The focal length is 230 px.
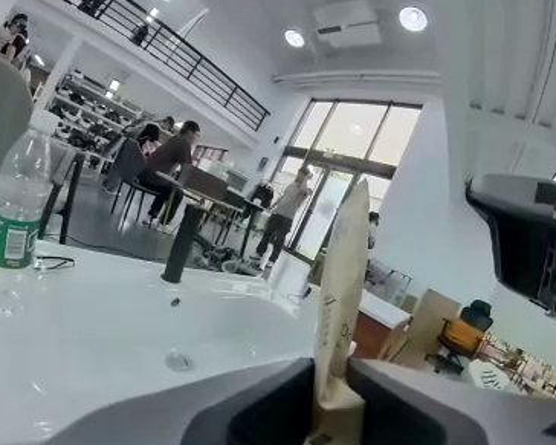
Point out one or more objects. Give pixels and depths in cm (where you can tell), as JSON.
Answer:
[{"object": "stick", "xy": [339, 292], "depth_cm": 9.0}, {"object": "sink", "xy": [69, 355]}]

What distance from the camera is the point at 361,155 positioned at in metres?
4.866

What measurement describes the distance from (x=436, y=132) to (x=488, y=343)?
394.5 cm

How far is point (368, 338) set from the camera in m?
0.970

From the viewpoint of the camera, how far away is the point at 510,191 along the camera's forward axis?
129 mm

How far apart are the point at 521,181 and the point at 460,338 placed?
11.902 feet

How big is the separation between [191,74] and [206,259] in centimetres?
507.0

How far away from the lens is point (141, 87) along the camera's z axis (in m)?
4.533

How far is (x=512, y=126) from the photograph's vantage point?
1.421 meters

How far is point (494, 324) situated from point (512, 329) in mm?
342

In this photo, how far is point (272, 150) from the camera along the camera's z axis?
631.8 cm

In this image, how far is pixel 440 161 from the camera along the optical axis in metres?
3.592

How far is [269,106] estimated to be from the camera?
6682 millimetres

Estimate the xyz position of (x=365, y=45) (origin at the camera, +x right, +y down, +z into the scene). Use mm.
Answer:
(1784, -4128, 4401)

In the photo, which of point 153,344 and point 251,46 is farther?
point 251,46

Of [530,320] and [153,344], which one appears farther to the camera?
[530,320]

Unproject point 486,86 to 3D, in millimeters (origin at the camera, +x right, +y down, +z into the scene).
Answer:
(1751, -1300, 1397)

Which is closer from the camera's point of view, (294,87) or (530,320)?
(530,320)
